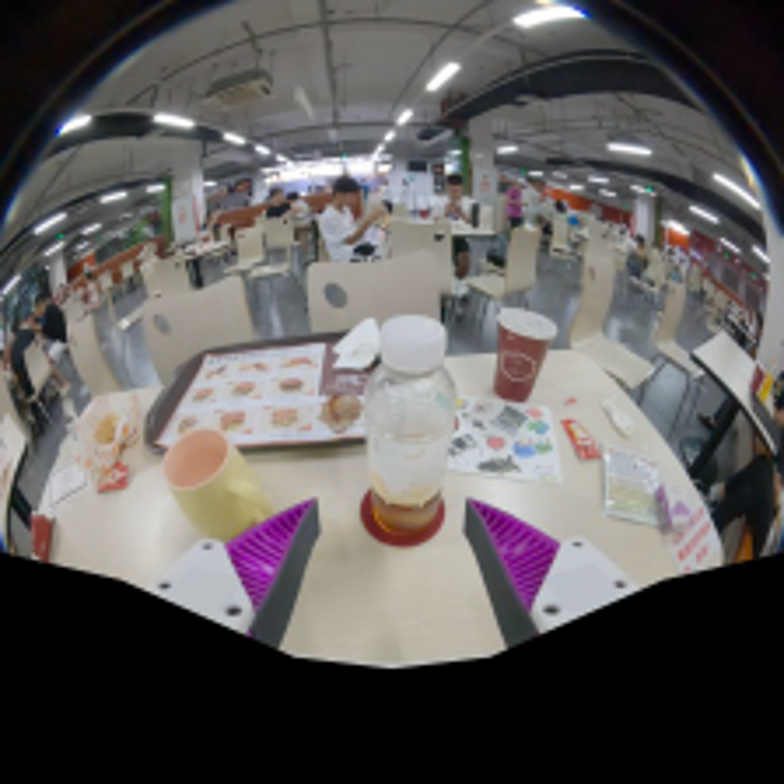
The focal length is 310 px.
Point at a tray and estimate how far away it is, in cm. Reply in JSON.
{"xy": [334, 383], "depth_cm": 48.0}
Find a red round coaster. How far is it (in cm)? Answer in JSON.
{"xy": [369, 519], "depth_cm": 29.7}
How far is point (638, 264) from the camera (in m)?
3.752
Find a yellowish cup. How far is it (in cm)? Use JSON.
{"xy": [194, 460], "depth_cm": 27.6}
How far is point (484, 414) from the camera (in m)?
0.427
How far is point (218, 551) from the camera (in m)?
0.085
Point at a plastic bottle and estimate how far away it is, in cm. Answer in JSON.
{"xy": [411, 400], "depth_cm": 18.6}
